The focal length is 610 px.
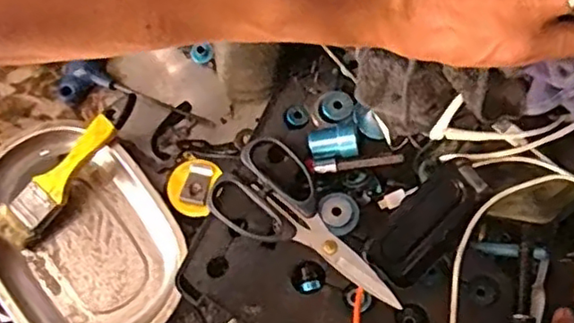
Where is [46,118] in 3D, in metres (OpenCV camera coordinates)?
(-0.225, -0.038, 0.608)

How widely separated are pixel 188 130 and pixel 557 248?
1.157ft

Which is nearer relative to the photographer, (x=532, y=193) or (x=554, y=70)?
(x=554, y=70)

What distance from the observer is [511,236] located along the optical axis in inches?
19.98

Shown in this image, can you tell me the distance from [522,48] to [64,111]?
1.449ft

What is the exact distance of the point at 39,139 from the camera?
1.920 feet

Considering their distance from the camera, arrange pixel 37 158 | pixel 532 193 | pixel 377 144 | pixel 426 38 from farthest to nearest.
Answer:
pixel 37 158 > pixel 377 144 > pixel 532 193 > pixel 426 38

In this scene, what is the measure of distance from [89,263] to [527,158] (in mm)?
390

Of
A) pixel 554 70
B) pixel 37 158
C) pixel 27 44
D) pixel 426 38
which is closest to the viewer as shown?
pixel 27 44

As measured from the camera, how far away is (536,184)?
0.479 metres

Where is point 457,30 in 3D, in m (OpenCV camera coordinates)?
(0.094, -0.071, 0.336)

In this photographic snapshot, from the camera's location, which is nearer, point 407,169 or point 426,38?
point 426,38

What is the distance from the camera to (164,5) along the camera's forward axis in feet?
0.965

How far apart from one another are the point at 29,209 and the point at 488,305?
406mm

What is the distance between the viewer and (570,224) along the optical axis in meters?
0.481

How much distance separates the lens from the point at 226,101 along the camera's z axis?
605 millimetres

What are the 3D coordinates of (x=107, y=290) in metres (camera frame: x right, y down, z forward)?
(-0.158, 0.115, 0.554)

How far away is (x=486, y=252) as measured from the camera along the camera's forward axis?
1.651 ft

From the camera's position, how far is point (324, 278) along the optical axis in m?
0.492

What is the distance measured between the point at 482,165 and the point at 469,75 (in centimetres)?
8.2

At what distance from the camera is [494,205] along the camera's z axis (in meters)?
0.474

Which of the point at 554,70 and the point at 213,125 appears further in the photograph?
the point at 213,125

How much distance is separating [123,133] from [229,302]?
0.209m
